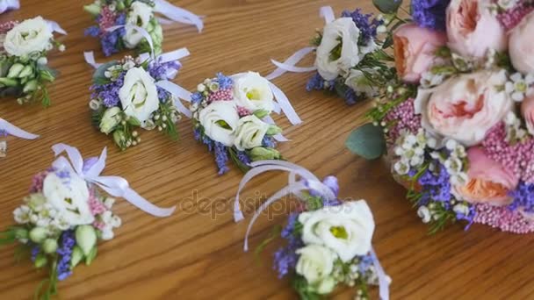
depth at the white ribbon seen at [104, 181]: 78cm.
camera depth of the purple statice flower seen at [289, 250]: 70cm.
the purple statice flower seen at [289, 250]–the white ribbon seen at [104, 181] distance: 18cm.
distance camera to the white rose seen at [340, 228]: 70cm.
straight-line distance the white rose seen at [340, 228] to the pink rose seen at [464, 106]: 13cm.
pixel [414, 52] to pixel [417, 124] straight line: 6cm.
